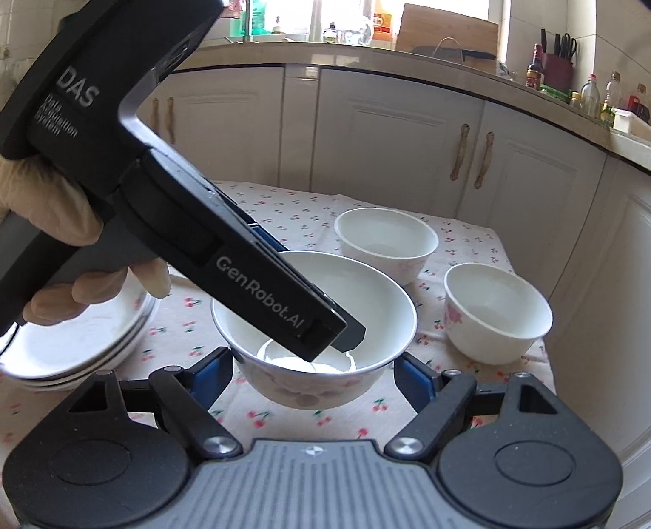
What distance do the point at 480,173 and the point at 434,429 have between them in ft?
2.445

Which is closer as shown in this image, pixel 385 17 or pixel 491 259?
pixel 491 259

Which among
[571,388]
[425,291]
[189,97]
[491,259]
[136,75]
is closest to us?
[136,75]

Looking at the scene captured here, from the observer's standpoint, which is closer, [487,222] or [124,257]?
[124,257]

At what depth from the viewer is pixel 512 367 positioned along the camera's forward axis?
247 millimetres

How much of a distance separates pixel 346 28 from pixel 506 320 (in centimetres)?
72.5

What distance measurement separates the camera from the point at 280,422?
196mm

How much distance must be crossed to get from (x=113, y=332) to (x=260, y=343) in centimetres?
18.2

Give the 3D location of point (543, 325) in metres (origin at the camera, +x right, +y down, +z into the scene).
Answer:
(0.191, 0.050, 0.225)

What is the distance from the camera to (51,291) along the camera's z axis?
0.336ft

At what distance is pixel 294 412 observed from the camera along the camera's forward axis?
203 mm

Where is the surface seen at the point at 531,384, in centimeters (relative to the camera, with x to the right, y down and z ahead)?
(6.1, 3.4, 7.4)

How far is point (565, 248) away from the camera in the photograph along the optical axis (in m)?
0.695

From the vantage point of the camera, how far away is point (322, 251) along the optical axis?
0.390m

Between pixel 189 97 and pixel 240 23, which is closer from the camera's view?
pixel 189 97

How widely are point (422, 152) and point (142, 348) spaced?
27.05 inches

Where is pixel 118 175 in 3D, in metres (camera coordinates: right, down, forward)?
(-0.064, -0.029, 0.081)

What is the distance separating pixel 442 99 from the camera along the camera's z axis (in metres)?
0.613

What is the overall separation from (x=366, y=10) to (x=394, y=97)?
1.893 ft

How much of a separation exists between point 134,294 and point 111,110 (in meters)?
0.242

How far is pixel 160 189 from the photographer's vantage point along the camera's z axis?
8.1 cm

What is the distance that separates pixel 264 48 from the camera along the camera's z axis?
590 millimetres

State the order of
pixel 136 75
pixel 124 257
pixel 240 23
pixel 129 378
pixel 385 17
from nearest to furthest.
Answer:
pixel 136 75 < pixel 124 257 < pixel 129 378 < pixel 385 17 < pixel 240 23
